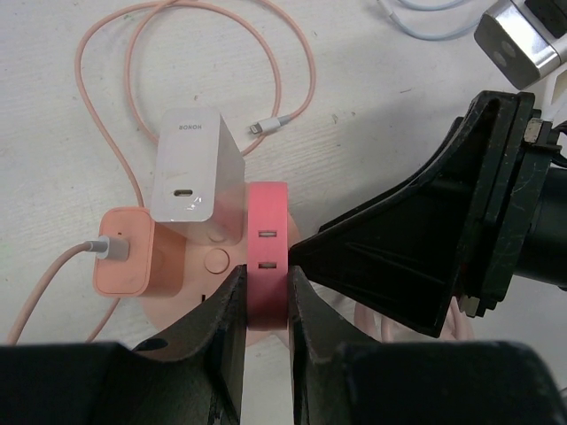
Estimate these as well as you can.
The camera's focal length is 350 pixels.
1. If you trim the photo inward from its right edge, which gets cut off first, the peach adapter or the pink plug?
[1] the peach adapter
[2] the pink plug
2
2. Pulling the peach adapter to centre it in the picture: is the leading edge its left or right side?
[1] left
[2] right
2
